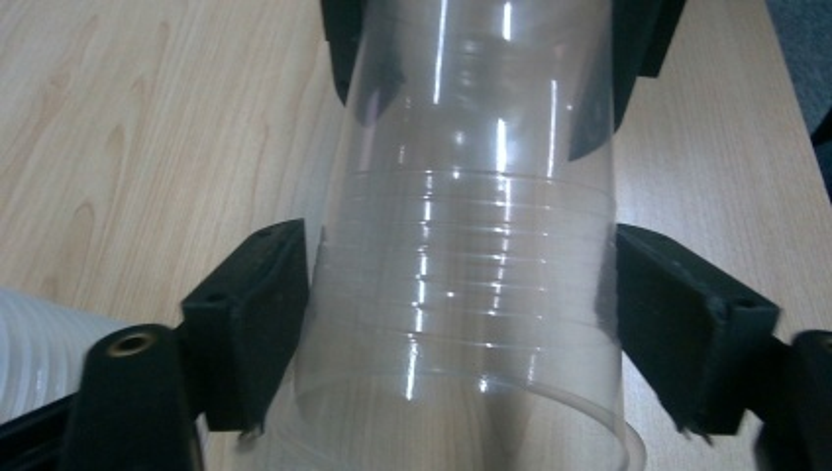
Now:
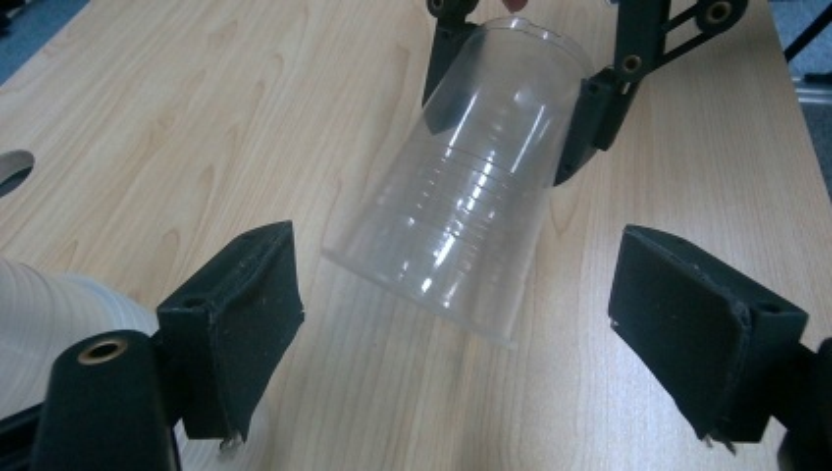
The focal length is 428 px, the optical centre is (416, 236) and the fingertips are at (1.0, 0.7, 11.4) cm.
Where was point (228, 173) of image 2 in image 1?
[140, 131]
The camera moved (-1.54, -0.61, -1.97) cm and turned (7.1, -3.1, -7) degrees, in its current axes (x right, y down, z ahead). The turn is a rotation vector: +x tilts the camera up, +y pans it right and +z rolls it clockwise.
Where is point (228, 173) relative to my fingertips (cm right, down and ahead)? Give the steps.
In image 1: (140, 131)
Lens distortion: small
With the camera's turn undone = (140, 131) rotated by (-7.1, 3.1, 7) degrees = (189, 159)
Parallax in x = 189 − 228 = -39 px
Pixels from centre = 189 − 416 = -227 px
Depth = (focal length × move right − pixels from centre × move ahead) ÷ parallax = (428 × (-1.54) − (-227) × (-1.97)) ÷ (-39) = (-659.12 − 447.19) ÷ (-39) = -1106.31 ÷ (-39) = 28.4 cm
Right of the camera = (x − centre x) × depth ÷ focal length = (228 − 416) × 28.4 ÷ 428 = -12.5 cm
Down from the camera = (y − centre y) × depth ÷ focal length = (173 − 236) × 28.4 ÷ 428 = -4.2 cm
Offset = (right, down, depth) − fingertips = (-12.5, -4.2, 28.4) − (1.0, 0.7, 11.4) = (-13.5, -4.9, 17.0) cm
Between the fingers? no
